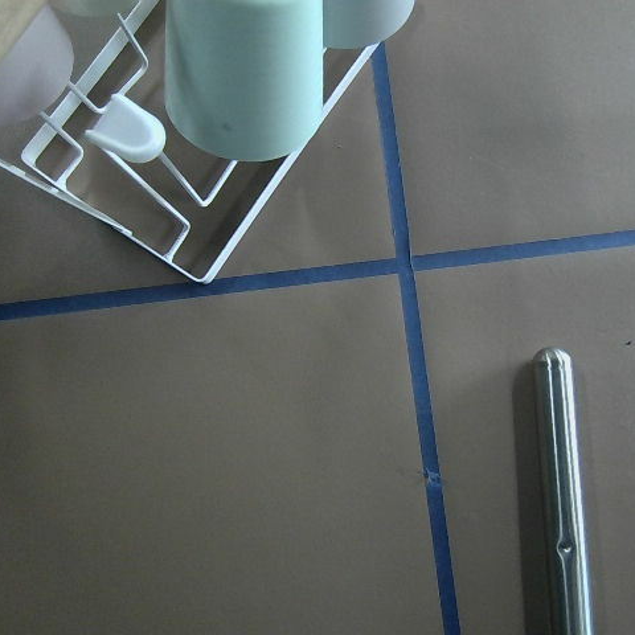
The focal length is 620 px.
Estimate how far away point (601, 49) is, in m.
0.401
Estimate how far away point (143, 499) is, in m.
0.367
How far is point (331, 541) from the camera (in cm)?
37.3
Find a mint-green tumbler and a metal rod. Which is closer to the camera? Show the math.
Mint-green tumbler: at (244, 58), depth ≈ 24.7 cm
Metal rod: at (556, 386), depth ≈ 37.0 cm
Depths: 24.7 < 37.0
Closer to the camera: mint-green tumbler
